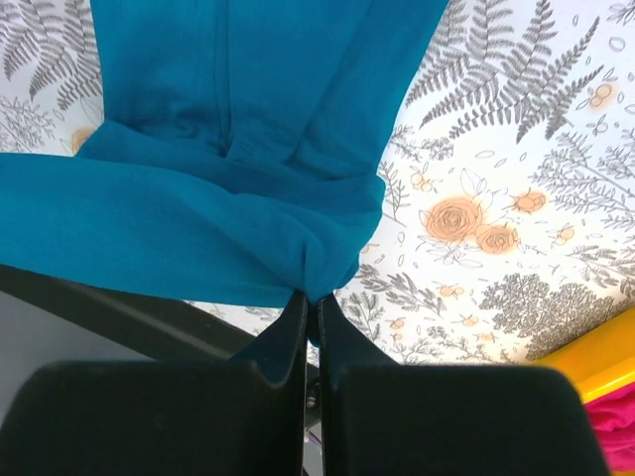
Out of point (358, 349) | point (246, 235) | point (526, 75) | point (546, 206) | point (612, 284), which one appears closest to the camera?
point (358, 349)

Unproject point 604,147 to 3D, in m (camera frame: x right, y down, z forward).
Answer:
(0.194, -0.064, 0.261)

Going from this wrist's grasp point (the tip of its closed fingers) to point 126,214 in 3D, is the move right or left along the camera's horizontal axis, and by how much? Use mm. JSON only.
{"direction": "left", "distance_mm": 76}

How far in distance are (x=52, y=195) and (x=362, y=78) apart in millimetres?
185

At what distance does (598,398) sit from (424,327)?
17.0 centimetres

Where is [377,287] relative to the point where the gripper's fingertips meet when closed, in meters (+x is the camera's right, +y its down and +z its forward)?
(0.057, 0.022, 0.211)

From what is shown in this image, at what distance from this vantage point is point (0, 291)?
429 millimetres

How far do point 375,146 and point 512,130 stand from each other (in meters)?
0.09

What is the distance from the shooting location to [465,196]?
296 millimetres

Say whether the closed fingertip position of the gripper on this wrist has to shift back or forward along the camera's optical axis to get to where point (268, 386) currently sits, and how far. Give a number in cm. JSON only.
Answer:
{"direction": "back", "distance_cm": 10.6}

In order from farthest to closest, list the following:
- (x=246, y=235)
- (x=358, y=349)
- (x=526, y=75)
(x=526, y=75), (x=246, y=235), (x=358, y=349)

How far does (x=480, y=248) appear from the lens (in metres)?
0.32

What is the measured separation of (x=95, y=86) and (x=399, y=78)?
0.700 feet

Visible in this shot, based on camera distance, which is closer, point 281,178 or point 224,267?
point 224,267

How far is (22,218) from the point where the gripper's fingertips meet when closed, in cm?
12.5

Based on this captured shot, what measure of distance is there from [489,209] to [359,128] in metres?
0.12

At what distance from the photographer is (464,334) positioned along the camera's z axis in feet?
1.26

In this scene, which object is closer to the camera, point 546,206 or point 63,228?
point 63,228

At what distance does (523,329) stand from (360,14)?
0.31 m

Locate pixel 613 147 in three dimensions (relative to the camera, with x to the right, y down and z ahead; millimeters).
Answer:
(200, -64, 260)

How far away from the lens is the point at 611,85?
0.782 ft

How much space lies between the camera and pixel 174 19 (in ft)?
0.77

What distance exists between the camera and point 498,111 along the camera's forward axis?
255 mm

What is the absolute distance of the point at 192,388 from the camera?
0.03 meters

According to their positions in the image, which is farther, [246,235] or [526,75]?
[526,75]

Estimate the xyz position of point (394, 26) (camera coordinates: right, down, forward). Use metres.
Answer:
(0.045, -0.128, 0.229)

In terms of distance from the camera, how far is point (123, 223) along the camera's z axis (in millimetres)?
156
